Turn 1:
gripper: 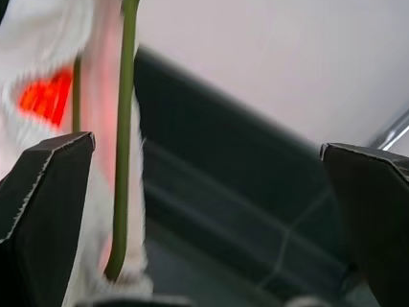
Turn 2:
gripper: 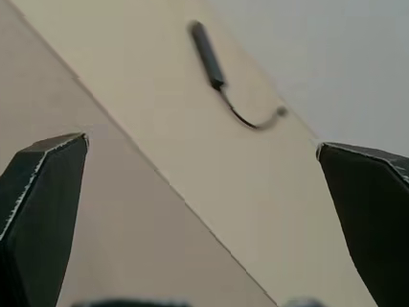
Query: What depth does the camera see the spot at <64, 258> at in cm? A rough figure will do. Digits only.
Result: 8
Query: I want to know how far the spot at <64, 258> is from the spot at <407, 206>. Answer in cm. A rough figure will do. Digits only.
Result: 7
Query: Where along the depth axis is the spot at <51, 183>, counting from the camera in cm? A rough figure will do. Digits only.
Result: 7
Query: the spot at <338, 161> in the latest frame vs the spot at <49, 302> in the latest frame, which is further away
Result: spot at <338, 161> in the latest frame
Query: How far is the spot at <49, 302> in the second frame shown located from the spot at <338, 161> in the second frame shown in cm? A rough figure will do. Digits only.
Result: 7
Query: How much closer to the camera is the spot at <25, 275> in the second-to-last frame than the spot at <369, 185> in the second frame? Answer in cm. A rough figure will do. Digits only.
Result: 2
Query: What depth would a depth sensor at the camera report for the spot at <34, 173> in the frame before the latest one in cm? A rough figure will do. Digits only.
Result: 7
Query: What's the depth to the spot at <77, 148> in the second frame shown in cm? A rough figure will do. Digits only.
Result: 9
